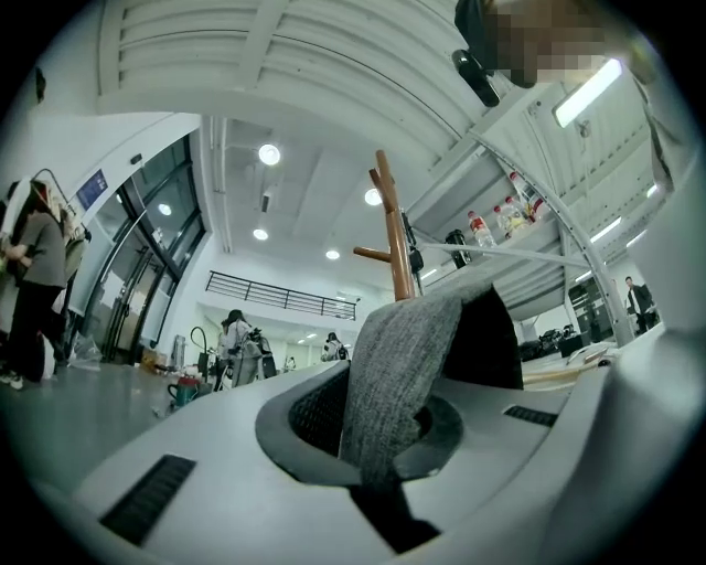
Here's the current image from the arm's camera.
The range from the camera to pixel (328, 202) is 419 cm.
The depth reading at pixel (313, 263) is 639 cm.
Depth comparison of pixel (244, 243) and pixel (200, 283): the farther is pixel (244, 243).
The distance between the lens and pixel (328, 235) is 532 cm.
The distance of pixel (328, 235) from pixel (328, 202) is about 130 cm.
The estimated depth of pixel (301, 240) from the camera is 536 cm.
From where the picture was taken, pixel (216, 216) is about 388 cm away.
